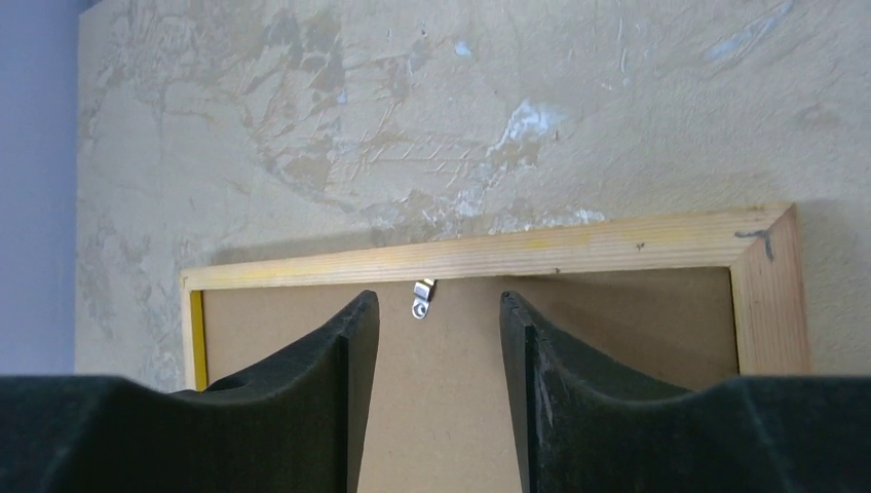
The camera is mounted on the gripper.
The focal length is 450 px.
Find the backing board and give the pixel. Format: JSON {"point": [616, 318]}
Find the small metal clip and give the pixel. Format: JSON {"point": [420, 298]}
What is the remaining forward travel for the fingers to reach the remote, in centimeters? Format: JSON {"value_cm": null}
